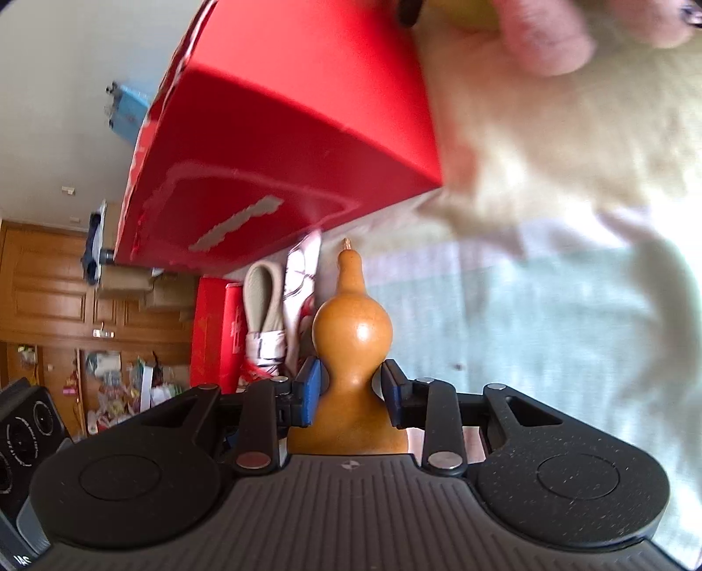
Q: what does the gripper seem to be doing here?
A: it seems to be grasping a smooth gourd, maybe to pick it up.
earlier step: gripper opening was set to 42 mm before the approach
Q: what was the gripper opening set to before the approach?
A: it was set to 42 mm.
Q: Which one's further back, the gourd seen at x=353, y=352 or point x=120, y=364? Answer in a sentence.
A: In this photo, of the gourd seen at x=353, y=352 and point x=120, y=364, the more distant one is point x=120, y=364.
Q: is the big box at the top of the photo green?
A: no, it's red
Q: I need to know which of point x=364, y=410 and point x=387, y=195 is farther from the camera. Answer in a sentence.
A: Given point x=364, y=410 and point x=387, y=195, the farther one from the lens is point x=387, y=195.
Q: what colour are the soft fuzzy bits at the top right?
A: pink
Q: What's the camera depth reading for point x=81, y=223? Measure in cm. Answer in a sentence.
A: Measured from the camera, point x=81, y=223 is 155.1 cm away.
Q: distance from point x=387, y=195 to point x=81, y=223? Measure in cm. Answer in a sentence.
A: The distance of point x=387, y=195 from point x=81, y=223 is about 226.5 cm.
